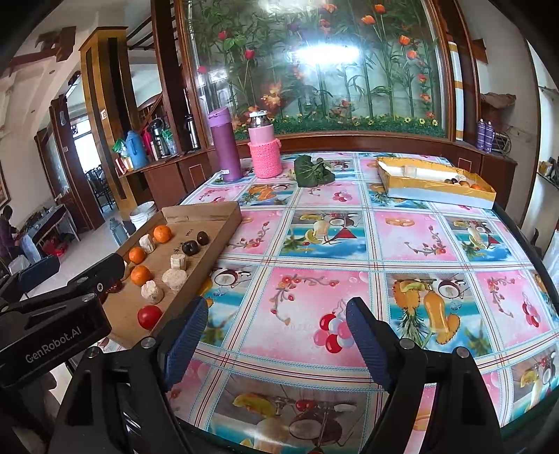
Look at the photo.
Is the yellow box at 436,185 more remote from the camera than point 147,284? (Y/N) Y
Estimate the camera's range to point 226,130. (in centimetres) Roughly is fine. roughly 53 centimetres
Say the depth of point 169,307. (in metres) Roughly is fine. roughly 0.20 metres
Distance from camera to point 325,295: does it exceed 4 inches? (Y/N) Y
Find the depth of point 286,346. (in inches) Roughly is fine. roughly 7 inches
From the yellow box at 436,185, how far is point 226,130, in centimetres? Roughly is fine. roughly 54 centimetres
